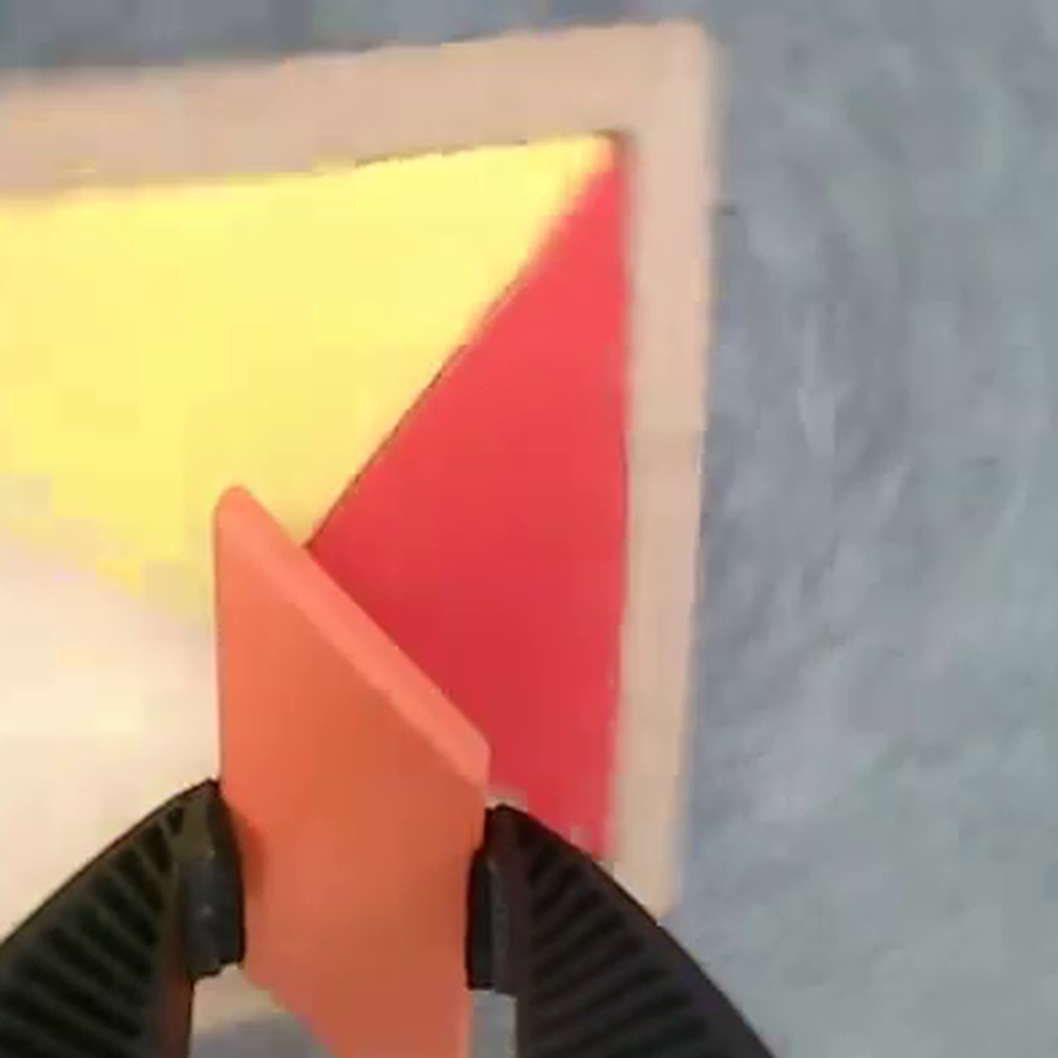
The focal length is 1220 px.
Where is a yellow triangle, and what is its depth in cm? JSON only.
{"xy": [114, 351], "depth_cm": 13.2}
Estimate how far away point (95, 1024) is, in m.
0.094
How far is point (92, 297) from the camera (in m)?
0.128
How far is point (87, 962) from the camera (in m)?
0.100
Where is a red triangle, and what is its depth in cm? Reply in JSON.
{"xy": [480, 537], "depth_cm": 15.7}
